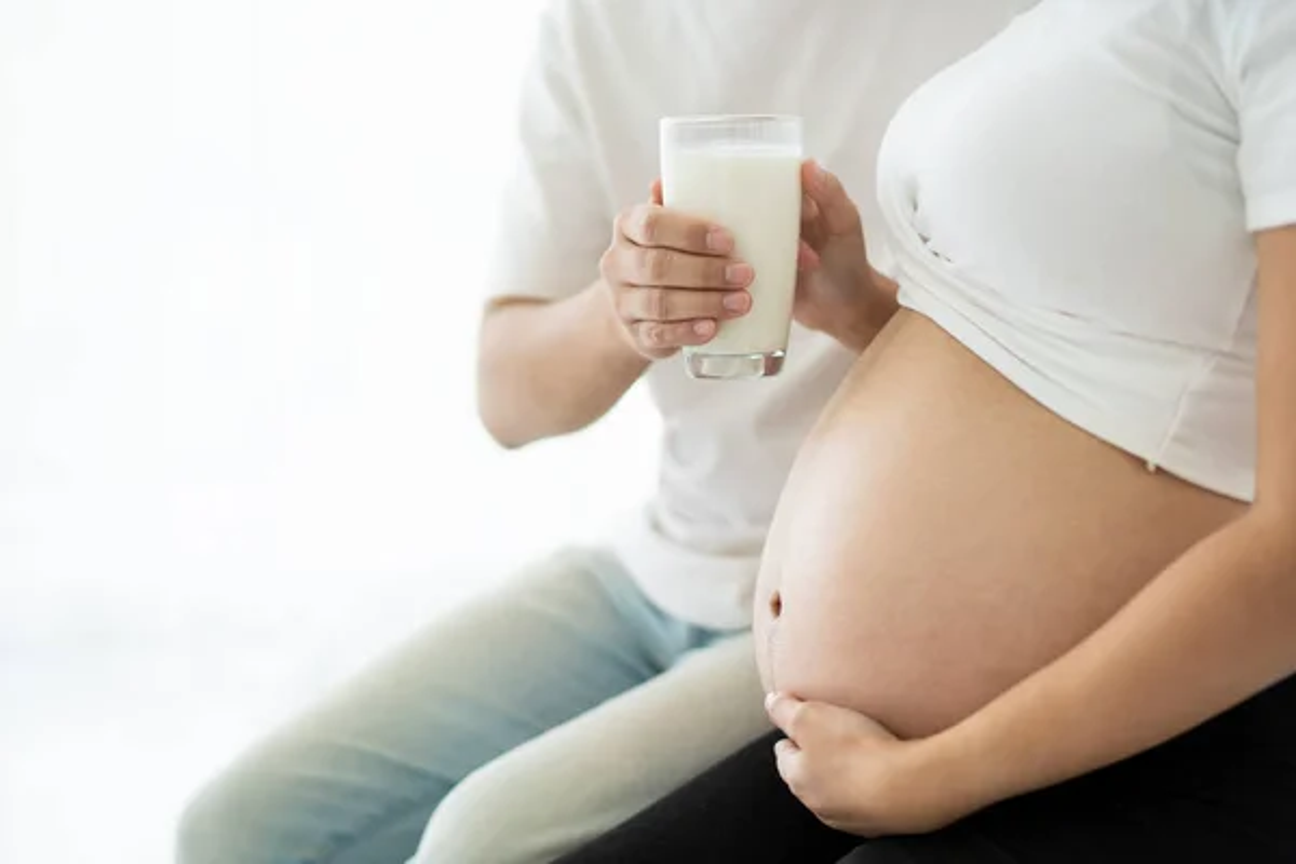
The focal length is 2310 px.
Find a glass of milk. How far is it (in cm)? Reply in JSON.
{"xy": [757, 221], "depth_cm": 126.0}
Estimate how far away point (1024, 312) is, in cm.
124.0
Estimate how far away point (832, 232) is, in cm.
138.7
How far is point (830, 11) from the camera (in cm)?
148.6
